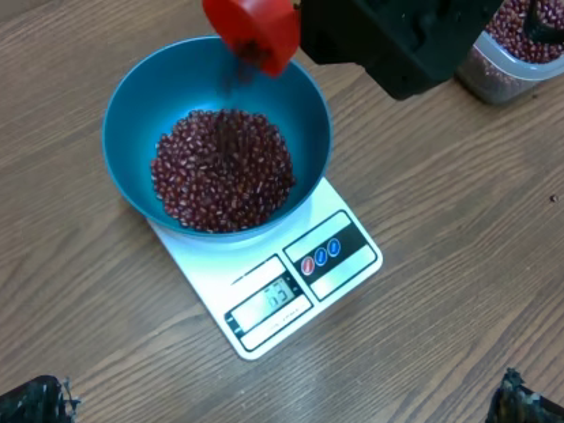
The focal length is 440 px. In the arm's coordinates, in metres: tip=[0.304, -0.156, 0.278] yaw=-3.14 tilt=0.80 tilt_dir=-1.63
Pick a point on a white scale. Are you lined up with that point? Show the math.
White scale: at (269, 279)
Where the gripper would land if it went straight down: (257, 402)
Error right in the image ≈ 0.006 m
Error up in the image ≈ 0.099 m
Image right, in the arm's axes = (cos(yaw), sin(yaw)) = (cos(-3.14), sin(-3.14)) = (-1.000, -0.002)
Image up, in the arm's axes = (-sin(yaw), cos(yaw)) = (0.002, -1.000)
Move = error right * image right + error up * image up = 0.006 * (-1.000, -0.002) + 0.099 * (0.002, -1.000) = (-0.006, -0.099) m
New position = tip + move = (0.304, -0.156) + (-0.006, -0.099) = (0.298, -0.255) m
Length of the move = sqrt((-0.006)^2 + (-0.099)^2) = 0.099 m
Lined up (within 0.02 m)? 0.099 >= 0.02, so no
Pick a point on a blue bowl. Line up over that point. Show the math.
Blue bowl: at (170, 86)
Where the gripper would land if it went straight down: (257, 402)
Error right in the image ≈ -0.082 m
Error up in the image ≈ 0.246 m
Image right, in the arm's axes = (cos(yaw), sin(yaw)) = (cos(-3.14), sin(-3.14)) = (-1.000, -0.002)
Image up, in the arm's axes = (-sin(yaw), cos(yaw)) = (0.002, -1.000)
Move = error right * image right + error up * image up = -0.082 * (-1.000, -0.002) + 0.246 * (0.002, -1.000) = (0.082, -0.246) m
New position = tip + move = (0.304, -0.156) + (0.082, -0.246) = (0.386, -0.402) m
Length of the move = sqrt(0.082^2 + (-0.246)^2) = 0.259 m
Already lined up (within 0.02 m)? 0.259 >= 0.02, so no
